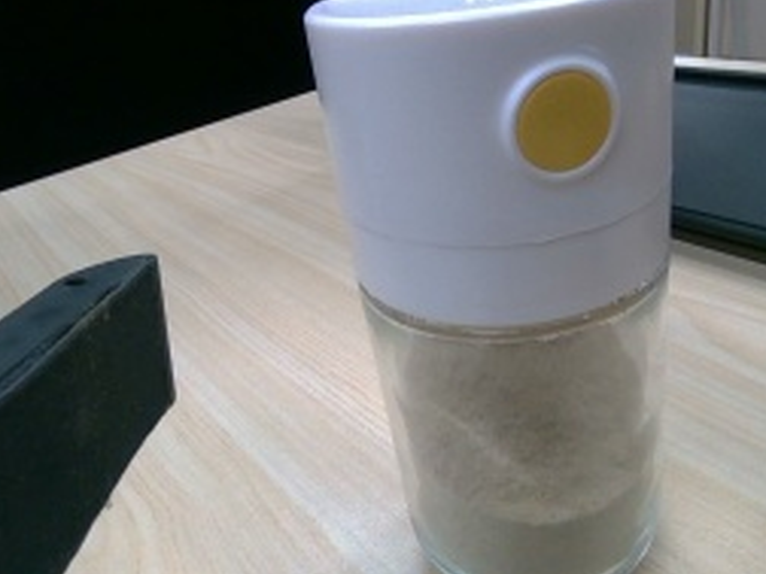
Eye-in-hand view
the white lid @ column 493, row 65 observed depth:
8.1 centimetres
